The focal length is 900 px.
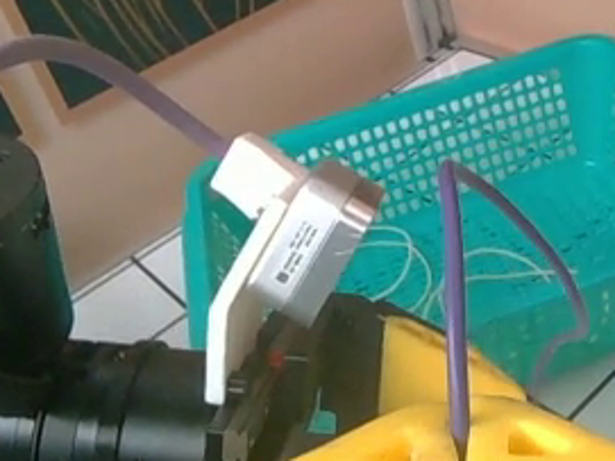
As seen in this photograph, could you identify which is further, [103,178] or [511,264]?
[103,178]

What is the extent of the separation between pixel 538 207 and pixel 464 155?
0.239 ft

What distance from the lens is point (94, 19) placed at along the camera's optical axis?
80.1cm

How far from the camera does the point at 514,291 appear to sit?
24.89 inches

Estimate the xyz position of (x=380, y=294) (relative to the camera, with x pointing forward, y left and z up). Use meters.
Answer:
(0.667, -0.055, -0.046)

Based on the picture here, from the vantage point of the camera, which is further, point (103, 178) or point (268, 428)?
point (103, 178)

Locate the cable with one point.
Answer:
(450,271)

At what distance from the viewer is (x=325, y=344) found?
331 mm

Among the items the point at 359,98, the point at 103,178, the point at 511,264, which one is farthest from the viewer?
the point at 359,98

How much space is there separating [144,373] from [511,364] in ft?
0.986

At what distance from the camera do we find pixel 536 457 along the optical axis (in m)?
0.078

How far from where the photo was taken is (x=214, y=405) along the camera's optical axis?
28.1 cm

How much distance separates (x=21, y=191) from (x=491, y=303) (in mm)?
430

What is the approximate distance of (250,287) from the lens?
0.273 meters

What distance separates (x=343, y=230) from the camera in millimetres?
263

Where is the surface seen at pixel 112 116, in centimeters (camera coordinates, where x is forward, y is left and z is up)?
(84.4, 17.5, 10.5)

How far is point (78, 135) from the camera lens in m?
0.831

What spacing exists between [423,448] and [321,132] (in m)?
0.613
